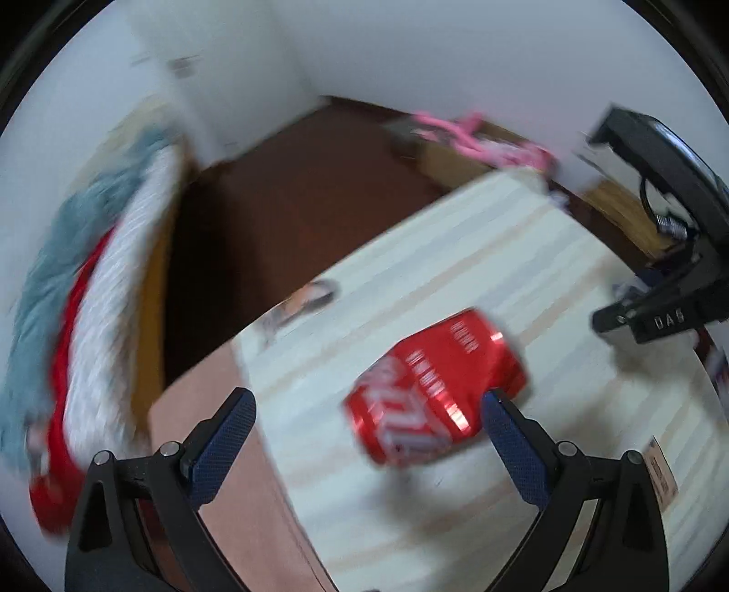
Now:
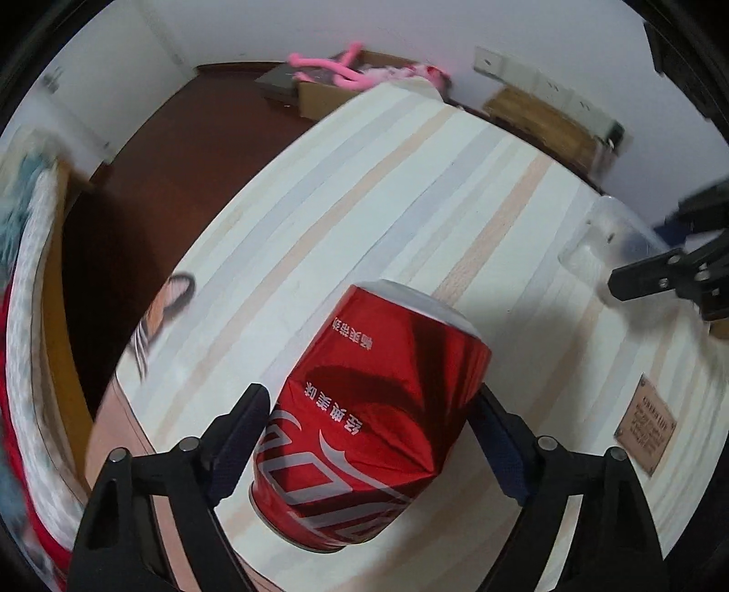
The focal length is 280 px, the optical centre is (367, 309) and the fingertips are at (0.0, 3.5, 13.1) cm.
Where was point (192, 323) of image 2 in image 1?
[328, 319]
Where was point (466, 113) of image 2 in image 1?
[559, 210]
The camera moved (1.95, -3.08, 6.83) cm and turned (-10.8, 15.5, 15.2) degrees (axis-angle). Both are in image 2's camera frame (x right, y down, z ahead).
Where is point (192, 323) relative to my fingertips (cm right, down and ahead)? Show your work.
Match in image 1: (328, 319)
Lens distortion: too large to triangulate
Depth ≈ 16.6 cm
Right of the camera ≈ -12.0 cm
Down from the camera ≈ 1.0 cm
From the fingertips = (right, down, depth) - fingertips = (-12.0, 1.0, 16.6) - (0.0, 3.5, 13.1) = (-12.0, -2.5, 3.5) cm
Would closing now pinch that exact spot? no
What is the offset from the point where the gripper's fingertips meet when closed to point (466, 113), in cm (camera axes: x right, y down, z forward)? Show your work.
Match in image 1: (559, 210)
Lens distortion: too large to triangulate
Depth ≈ 17.8 cm
Right of the camera ≈ 8.2 cm
Down from the camera ≈ -16.1 cm
From the fingertips = (right, down, depth) - fingertips = (8.2, -16.1, 17.8) - (0.0, 3.5, 13.1) = (8.2, -19.6, 4.7) cm
Would closing now pinch that exact spot? no
